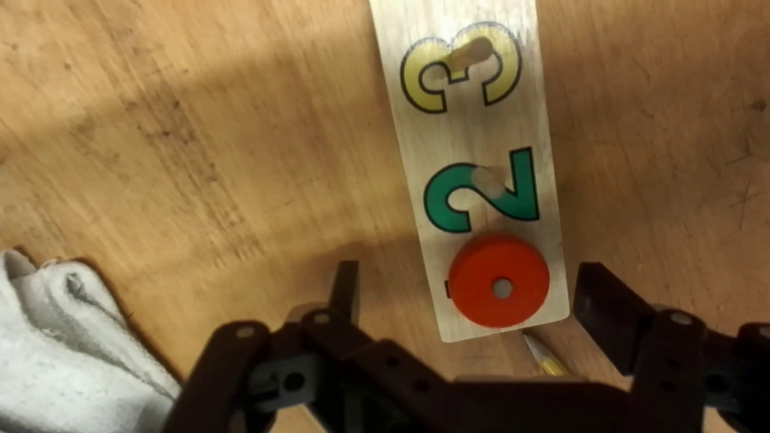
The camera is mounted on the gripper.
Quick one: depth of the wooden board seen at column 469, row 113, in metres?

about 0.155 metres

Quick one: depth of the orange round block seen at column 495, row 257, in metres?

about 0.158 metres

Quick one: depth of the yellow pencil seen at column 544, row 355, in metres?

about 0.189 metres

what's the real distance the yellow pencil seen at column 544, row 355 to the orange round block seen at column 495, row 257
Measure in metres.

about 0.061 metres

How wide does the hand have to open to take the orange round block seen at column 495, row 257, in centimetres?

about 3.7 centimetres

